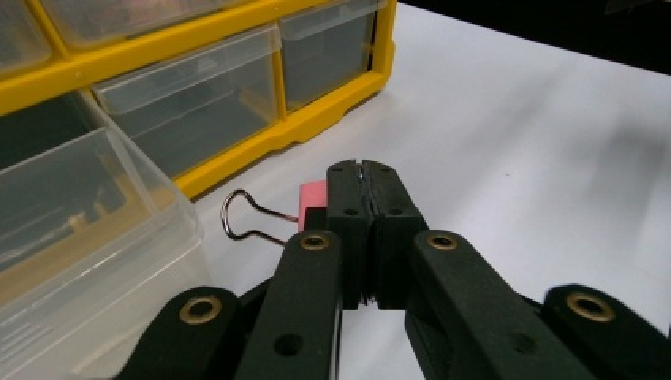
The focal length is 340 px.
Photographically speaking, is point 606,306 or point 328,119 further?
point 328,119

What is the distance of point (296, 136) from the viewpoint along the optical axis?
0.293 metres

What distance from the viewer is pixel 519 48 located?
0.450m

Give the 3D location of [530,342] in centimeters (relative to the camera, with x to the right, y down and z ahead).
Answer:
(2.9, 2.3, 5.1)

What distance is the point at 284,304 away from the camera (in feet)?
0.191

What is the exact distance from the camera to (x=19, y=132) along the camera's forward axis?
17.0 cm

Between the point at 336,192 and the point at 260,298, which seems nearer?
the point at 260,298

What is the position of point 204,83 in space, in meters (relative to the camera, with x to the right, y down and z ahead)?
(-0.084, -0.069, 0.219)

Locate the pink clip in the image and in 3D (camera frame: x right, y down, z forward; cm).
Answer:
(314, 193), at (-0.7, 0.1, 11.7)

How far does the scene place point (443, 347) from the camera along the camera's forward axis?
2.73 inches

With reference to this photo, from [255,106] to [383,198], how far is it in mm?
195

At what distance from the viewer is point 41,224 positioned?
0.523 feet

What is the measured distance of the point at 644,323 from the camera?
5.7cm

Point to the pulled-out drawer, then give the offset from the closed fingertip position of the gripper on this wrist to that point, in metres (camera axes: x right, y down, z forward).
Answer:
(72,230), offset (-0.143, 0.018, 0.061)

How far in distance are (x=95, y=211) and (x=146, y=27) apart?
0.099 metres

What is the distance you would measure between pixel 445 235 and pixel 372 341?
13.4 centimetres

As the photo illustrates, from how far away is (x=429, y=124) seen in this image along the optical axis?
331 mm

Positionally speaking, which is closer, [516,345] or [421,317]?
[516,345]

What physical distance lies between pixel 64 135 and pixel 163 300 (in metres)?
0.110
